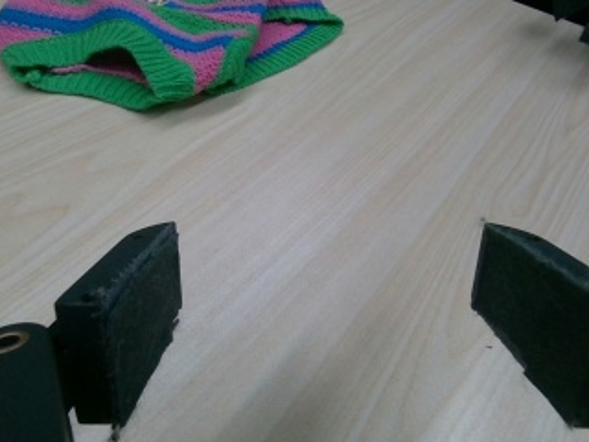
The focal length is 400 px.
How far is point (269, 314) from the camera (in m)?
0.16
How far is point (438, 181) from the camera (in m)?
0.22
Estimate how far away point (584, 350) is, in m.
0.07
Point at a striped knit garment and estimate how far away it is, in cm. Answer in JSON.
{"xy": [131, 52], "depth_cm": 21.9}
